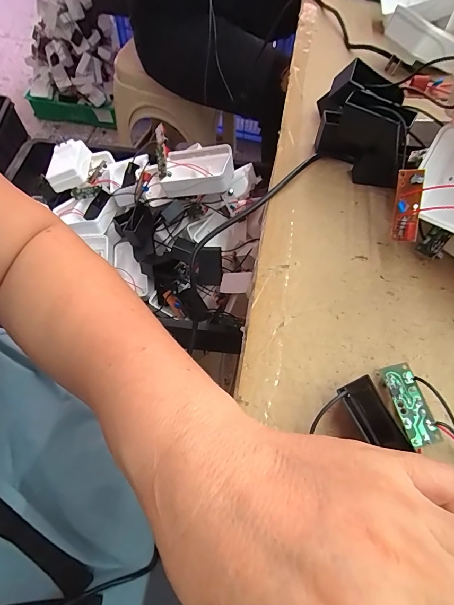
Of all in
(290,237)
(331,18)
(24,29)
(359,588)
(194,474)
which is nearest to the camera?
(359,588)

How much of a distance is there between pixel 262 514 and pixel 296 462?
0.02 metres

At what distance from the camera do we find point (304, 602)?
8.2cm

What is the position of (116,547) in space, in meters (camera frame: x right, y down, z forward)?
(-0.105, 0.238, 0.329)

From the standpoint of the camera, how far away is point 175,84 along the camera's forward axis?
0.89 metres

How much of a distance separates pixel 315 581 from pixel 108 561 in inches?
13.00

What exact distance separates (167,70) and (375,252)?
0.85 m

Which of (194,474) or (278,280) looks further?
(278,280)

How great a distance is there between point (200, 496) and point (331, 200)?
241 millimetres

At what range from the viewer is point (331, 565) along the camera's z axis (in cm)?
8.4

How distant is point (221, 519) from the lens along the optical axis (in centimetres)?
10.2

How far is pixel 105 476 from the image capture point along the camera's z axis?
33.0cm

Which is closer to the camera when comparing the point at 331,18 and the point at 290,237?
the point at 290,237

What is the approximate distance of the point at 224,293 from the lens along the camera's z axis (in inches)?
18.64

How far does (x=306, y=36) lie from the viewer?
0.44 metres

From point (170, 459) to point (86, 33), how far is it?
175.7 centimetres

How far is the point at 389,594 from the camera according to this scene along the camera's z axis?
79 mm

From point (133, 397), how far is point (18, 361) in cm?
29.4

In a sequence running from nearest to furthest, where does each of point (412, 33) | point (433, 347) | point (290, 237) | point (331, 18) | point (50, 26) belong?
1. point (433, 347)
2. point (290, 237)
3. point (412, 33)
4. point (331, 18)
5. point (50, 26)

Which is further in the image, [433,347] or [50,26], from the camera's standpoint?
[50,26]

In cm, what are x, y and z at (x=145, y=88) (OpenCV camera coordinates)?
(-20.9, -55.4, 95.1)

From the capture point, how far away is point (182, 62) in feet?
2.78

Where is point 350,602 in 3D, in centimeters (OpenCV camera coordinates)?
(3.0, 7.2, 7.9)
